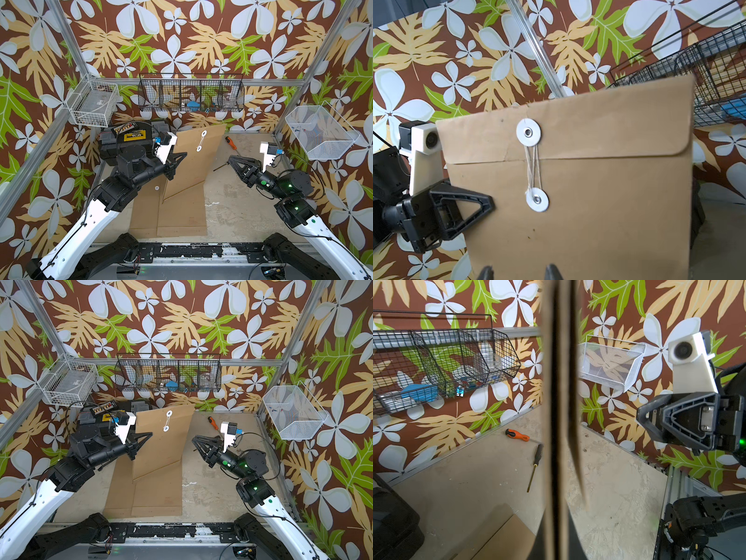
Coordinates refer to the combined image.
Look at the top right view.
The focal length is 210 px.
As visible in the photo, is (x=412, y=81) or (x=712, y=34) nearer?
(x=712, y=34)

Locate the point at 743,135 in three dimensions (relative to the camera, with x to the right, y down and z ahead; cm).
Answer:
(40.7, -0.4, 57.7)

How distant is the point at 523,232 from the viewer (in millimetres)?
214

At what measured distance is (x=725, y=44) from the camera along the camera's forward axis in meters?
0.483

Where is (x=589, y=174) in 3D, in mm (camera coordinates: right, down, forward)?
(22, 27, 176)

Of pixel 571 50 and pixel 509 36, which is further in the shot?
pixel 509 36

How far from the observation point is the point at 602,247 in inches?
7.31

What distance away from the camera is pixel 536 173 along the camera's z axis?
192 mm

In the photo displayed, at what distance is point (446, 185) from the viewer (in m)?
0.234

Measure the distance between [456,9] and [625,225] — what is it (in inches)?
34.09

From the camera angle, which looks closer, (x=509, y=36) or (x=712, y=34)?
(x=712, y=34)

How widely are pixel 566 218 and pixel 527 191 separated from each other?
0.042 meters

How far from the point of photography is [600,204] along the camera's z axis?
0.585 ft

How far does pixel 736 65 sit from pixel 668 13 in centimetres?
17.1

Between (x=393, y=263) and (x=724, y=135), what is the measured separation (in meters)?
0.980

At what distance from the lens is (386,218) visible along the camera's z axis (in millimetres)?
260

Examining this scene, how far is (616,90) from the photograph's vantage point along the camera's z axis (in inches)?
6.18

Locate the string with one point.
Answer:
(531, 169)
